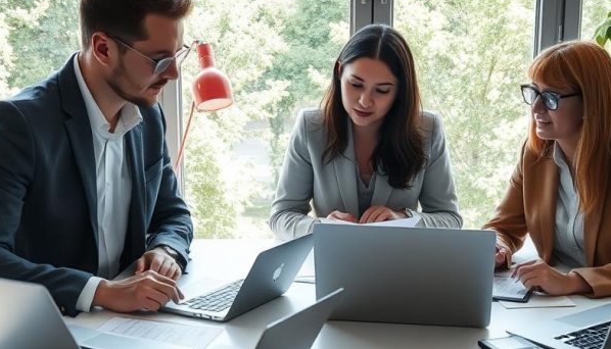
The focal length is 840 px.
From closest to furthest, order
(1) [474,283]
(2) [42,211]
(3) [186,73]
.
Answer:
(1) [474,283] → (2) [42,211] → (3) [186,73]

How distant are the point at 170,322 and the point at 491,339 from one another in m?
0.63

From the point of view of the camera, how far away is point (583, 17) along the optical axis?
3.53 metres

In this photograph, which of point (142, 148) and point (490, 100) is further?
point (490, 100)

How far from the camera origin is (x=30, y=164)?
1.86 m

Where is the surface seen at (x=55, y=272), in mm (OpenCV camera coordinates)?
(-505, 201, 1732)

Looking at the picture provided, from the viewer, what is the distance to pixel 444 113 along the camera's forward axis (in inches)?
140

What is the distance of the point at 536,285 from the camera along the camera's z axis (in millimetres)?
1850

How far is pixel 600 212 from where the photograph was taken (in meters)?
2.10

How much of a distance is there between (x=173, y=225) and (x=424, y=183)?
783mm

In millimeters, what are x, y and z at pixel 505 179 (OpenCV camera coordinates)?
(866, 19, 3623)

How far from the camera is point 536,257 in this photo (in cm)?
224

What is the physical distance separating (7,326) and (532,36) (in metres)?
2.79

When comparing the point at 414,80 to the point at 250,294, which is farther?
the point at 414,80

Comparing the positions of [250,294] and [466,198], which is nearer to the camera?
[250,294]

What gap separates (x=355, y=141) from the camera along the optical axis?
2583mm

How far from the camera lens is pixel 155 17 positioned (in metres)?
2.01

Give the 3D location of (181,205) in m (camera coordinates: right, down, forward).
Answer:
(-0.35, 0.09, 2.39)

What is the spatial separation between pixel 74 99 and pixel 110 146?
0.20 meters

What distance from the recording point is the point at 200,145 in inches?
140

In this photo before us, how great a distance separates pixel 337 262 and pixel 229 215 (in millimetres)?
2008

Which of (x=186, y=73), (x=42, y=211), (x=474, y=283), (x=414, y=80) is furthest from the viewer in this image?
(x=186, y=73)

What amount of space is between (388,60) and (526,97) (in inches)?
18.2
